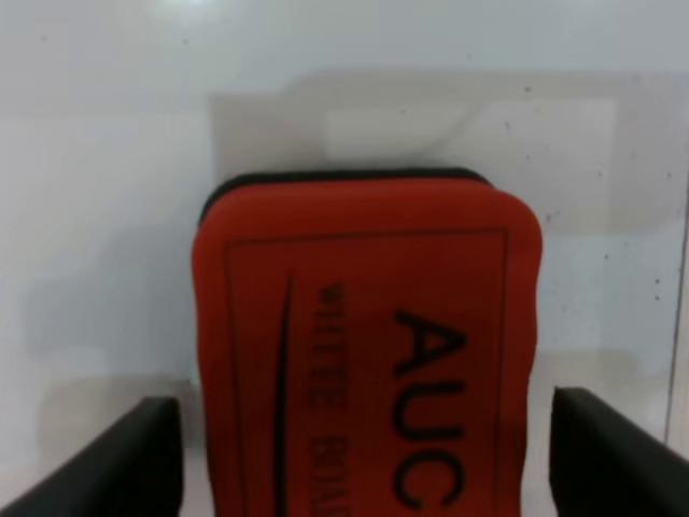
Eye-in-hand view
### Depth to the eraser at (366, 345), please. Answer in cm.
roughly 11.6 cm

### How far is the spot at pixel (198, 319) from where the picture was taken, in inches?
roughly 4.5 in

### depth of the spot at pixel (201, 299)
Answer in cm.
roughly 11.2 cm

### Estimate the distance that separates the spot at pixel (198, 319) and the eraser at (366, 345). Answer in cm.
roughly 3.0 cm

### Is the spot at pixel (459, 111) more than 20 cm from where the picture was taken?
no

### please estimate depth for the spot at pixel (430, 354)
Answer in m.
roughly 0.117 m

